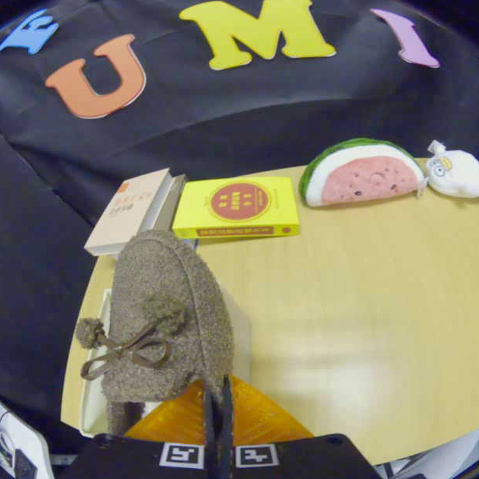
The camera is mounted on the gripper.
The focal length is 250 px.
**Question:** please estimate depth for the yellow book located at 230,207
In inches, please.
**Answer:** 21.0 inches.

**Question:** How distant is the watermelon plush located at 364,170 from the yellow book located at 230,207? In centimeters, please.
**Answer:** 31.1 centimeters.

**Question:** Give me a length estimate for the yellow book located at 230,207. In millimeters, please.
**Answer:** 266 millimeters.

